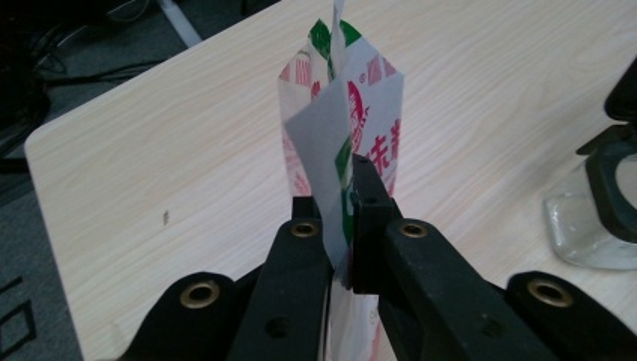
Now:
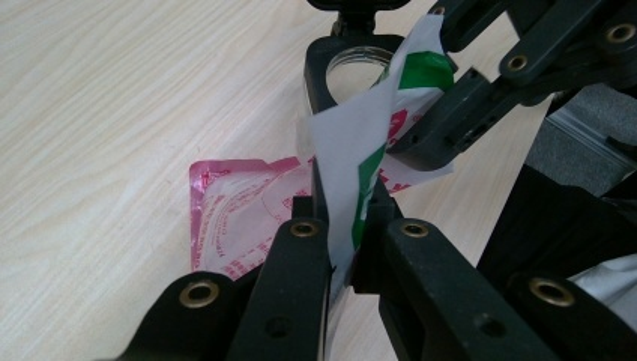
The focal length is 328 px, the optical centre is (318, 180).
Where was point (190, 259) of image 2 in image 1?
hidden
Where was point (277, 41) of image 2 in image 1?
[523, 121]
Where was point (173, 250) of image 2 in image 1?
hidden
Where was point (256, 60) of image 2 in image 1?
[504, 136]
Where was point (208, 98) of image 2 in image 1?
[463, 163]
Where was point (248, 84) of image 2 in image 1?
[497, 156]
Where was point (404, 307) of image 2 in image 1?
on the gripper
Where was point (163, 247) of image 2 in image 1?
hidden
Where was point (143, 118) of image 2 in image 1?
[414, 171]
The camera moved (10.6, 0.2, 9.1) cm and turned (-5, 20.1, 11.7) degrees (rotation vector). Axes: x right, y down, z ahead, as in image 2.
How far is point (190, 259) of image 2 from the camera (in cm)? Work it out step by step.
Match in image 1: hidden, so can't triangulate
Estimated depth ≈ 21.4 cm
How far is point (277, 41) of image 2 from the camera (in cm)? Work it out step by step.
Match in image 1: (523, 121)
Lens distortion: small
Without the rotation = (523, 121) rotated by (5, -20.1, -11.7) degrees = (374, 75)
Disparity in x = 374 - 277 = 97 px
Pixels from centre = 374 - 318 = 56 px
Depth = (focal length * move right - pixels from centre * move ahead) / disparity = (328 * 10.6 - 56 * 9.1) / 97 = (3476.8 - 509.6) / 97 = 2967.2 / 97 = 30.6 cm
